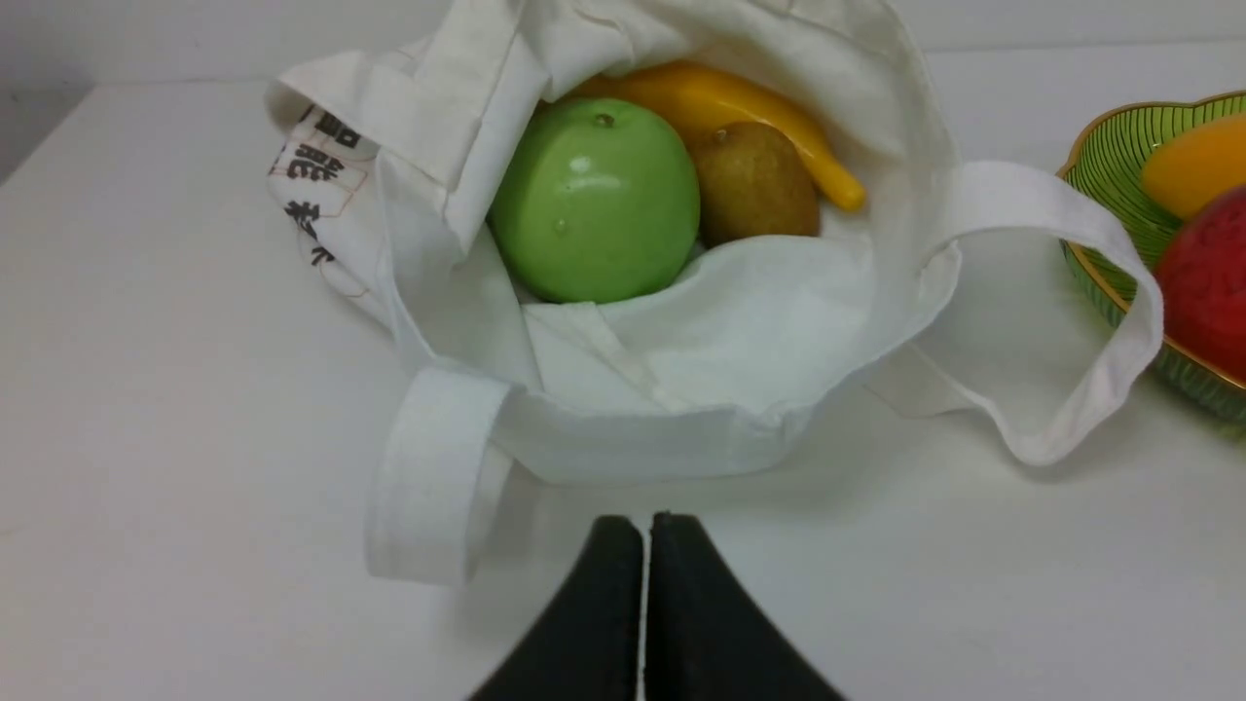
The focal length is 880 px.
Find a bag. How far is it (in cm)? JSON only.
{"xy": [668, 386], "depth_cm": 31.8}
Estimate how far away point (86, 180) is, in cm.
46.6
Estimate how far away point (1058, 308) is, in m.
0.363
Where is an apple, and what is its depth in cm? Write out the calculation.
Position in the image: (595, 215)
Endpoints: (595, 99), (595, 302)
Apparent size = 302 - 99 = 203 px
True size ~ 7.4 cm
Distance from the camera = focal length * true size / apparent size = 880 * 7.4 / 203 = 32.1 cm
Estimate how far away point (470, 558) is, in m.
0.219
